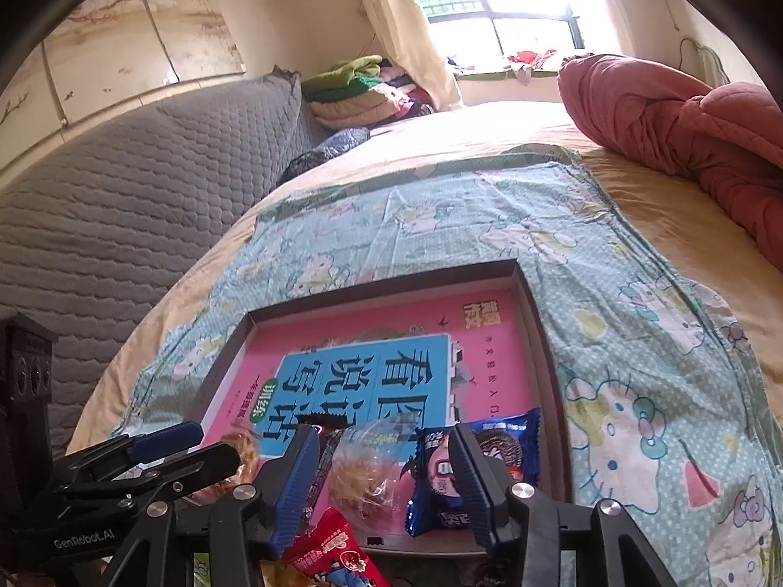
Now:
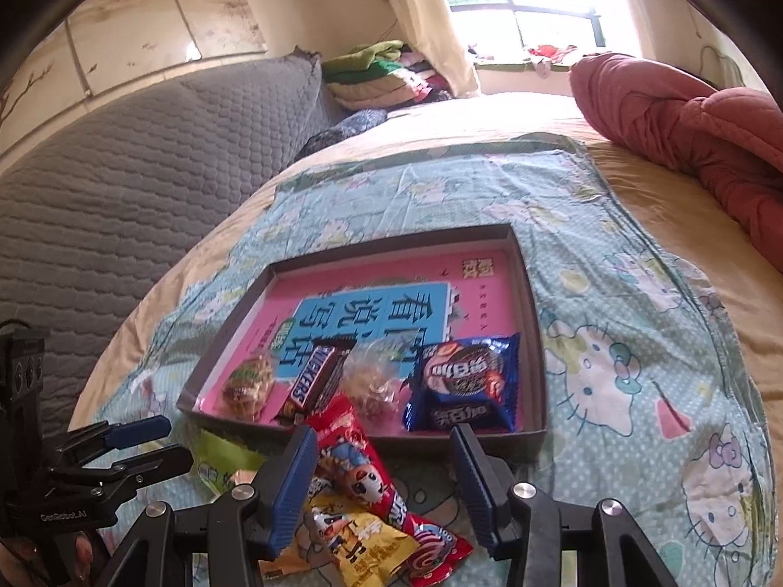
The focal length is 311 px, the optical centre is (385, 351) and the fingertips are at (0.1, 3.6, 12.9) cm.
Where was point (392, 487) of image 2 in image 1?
out of view
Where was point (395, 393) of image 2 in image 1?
[395, 487]
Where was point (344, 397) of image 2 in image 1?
[335, 508]
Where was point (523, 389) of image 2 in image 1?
[543, 476]
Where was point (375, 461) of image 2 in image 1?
[377, 582]
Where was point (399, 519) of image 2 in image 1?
out of view
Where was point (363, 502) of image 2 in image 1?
out of view
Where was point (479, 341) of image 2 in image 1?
[492, 425]
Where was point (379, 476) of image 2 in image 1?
out of view
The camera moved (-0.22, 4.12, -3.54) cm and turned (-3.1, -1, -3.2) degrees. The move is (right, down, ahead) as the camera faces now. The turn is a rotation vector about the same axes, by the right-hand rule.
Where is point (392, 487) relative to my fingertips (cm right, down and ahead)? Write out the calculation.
Match in image 1: out of view, so can't triangulate
Estimated depth ≈ 14.6 cm
Right of the camera ≈ 0.3 cm
Down from the camera ≈ 6.9 cm
Offset = (right, down, depth) − fingertips = (0.3, 6.9, 14.6) − (0.1, 3.6, 12.9) = (0.2, 3.3, 1.7) cm
Between the fingers? no
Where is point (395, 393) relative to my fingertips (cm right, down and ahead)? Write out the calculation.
Match in image 1: (395, 487)
Lens distortion: too large to triangulate
Estimated depth ≈ 19.2 cm
Right of the camera = (x − centre x) × depth ÷ focal length = (395 − 385) × 19.2 ÷ 311 = 0.6 cm
Down from the camera = (y − centre y) × depth ÷ focal length = (393 − 351) × 19.2 ÷ 311 = 2.6 cm
Offset = (right, down, depth) − fingertips = (0.6, 2.6, 19.2) − (0.1, 3.6, 12.9) = (0.5, -1.0, 6.3) cm
Between the fingers? no
